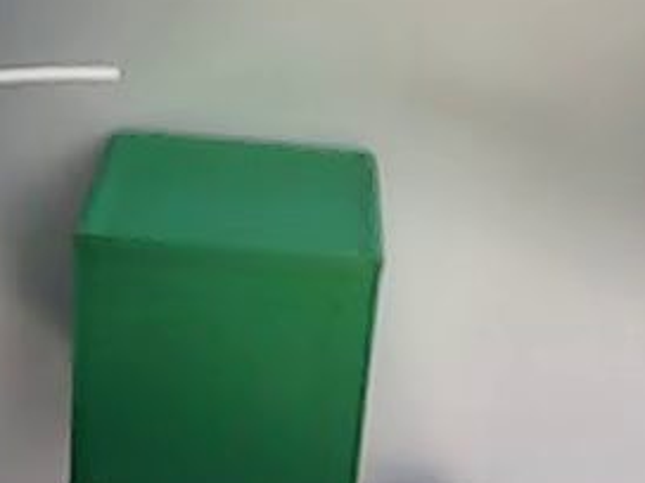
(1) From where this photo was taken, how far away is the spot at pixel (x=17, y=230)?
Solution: Around 9.7cm.
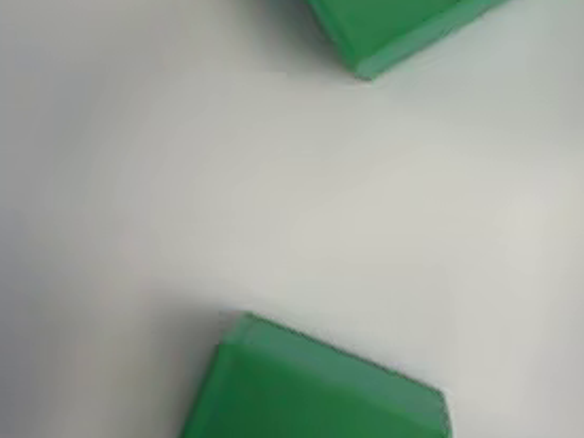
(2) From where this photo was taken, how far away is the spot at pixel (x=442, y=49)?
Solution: Around 11.5cm.
